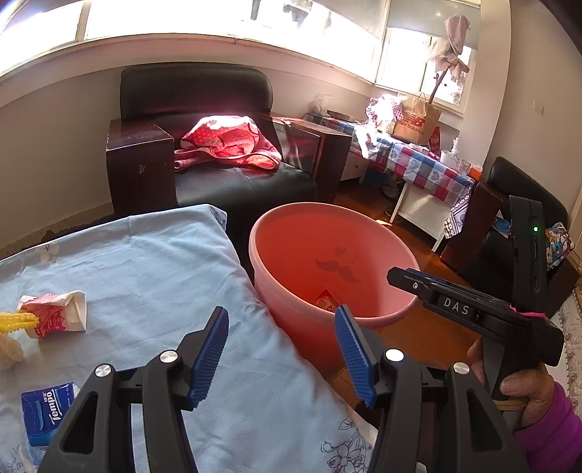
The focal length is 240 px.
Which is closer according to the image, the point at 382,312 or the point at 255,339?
the point at 255,339

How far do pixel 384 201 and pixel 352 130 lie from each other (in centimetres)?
67.4

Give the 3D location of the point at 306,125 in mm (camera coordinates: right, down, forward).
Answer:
(70, -469, 929)

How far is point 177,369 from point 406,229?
1.684 meters

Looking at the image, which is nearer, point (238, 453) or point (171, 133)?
point (238, 453)

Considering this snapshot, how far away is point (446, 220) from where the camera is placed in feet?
3.880

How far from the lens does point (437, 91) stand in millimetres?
1499

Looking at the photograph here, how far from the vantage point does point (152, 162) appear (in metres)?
0.501

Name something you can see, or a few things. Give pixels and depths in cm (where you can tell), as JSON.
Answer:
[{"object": "crumpled red-and-white wrapper", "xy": [55, 311]}, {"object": "pink bucket", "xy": [285, 224], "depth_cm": 35.4}, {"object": "pale blue cloth", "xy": [162, 267], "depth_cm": 26.0}]

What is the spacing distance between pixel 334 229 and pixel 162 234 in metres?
0.270

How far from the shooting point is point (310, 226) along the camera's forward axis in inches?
15.04

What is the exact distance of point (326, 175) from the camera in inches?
37.80

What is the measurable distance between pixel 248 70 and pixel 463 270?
1.683m

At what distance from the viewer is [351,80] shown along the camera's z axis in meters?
1.729

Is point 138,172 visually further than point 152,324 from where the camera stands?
Yes

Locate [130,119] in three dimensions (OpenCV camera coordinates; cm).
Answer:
(-68.1, -51.9, 76.0)

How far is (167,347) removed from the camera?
0.182 m

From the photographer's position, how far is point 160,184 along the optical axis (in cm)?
54.5
